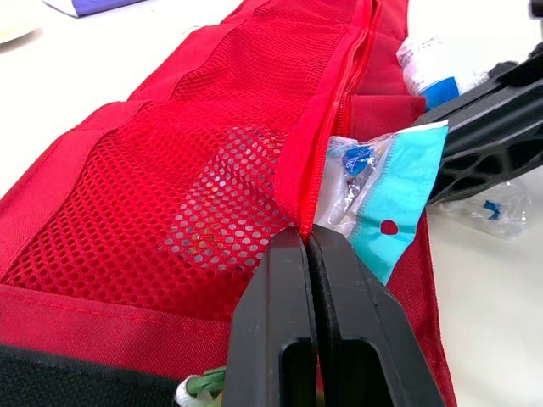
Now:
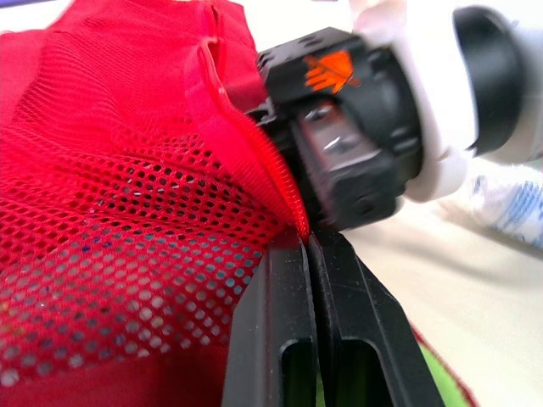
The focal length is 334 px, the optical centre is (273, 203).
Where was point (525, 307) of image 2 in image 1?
out of view
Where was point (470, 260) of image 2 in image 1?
out of view
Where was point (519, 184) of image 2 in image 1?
out of view
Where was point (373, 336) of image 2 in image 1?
on the gripper
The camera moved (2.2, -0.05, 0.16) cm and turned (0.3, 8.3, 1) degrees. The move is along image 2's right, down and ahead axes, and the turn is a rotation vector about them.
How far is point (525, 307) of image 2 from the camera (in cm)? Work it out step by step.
Same point in image 1: out of view, so can't triangulate
Estimated depth ≈ 12.6 cm
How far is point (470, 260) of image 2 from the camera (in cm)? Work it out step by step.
Same point in image 1: out of view, so can't triangulate
Estimated depth ≈ 14.2 cm
